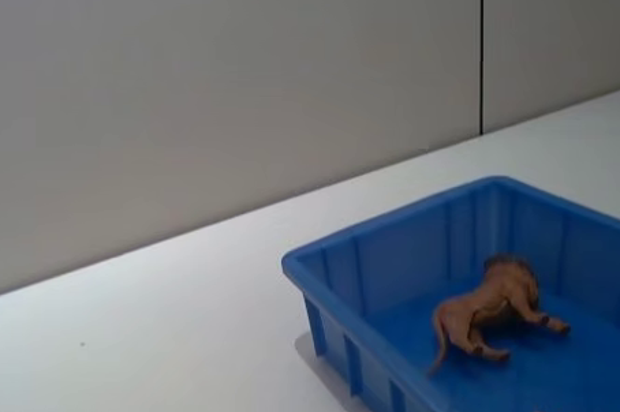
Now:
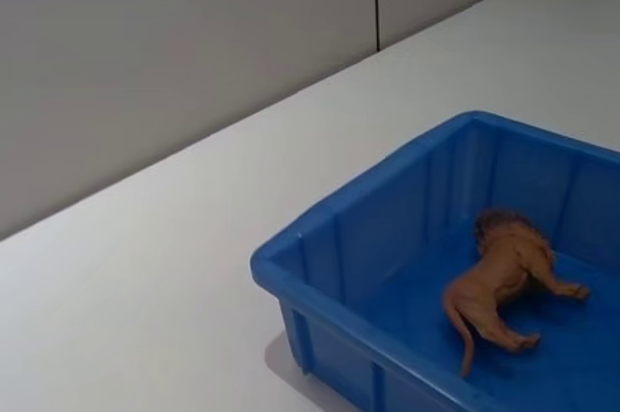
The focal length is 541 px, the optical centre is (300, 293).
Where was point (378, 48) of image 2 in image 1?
[481, 133]
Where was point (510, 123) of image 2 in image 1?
[523, 186]
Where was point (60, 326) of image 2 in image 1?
[164, 304]
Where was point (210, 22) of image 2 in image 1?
[327, 103]
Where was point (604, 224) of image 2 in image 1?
[590, 273]
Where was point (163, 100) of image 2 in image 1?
[281, 159]
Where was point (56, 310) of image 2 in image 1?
[165, 294]
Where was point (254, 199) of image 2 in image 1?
hidden
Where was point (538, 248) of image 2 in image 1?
[522, 284]
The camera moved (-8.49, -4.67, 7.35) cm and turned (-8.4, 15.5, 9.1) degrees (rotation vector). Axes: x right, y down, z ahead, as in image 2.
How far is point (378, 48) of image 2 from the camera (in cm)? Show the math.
In image 1: (481, 133)
Lens distortion: small
Corrected for the turn = (481, 133) rotated by (8.4, -15.5, -9.1) degrees = (301, 36)
Parallax in x = 301 − 378 = -77 px
Pixels from centre = 301 − 300 = 1 px
Depth = (focal length × move right − pixels from centre × move ahead) ÷ parallax = (541 × (-8.49) − 1 × 7.35) ÷ (-77) = (-4593.09 − 7.35) ÷ (-77) = -4600.44 ÷ (-77) = 59.7 cm
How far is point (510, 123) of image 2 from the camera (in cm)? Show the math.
In image 1: (523, 186)
Lens distortion: small
Corrected for the turn = (523, 186) rotated by (8.4, -15.5, -9.1) degrees = (347, 88)
Parallax in x = 347 − 510 = -163 px
Pixels from centre = 347 − 300 = 47 px
Depth = (focal length × move right − pixels from centre × move ahead) ÷ parallax = (541 × (-8.49) − 47 × 7.35) ÷ (-163) = (-4593.09 − 345.45) ÷ (-163) = -4938.54 ÷ (-163) = 30.3 cm
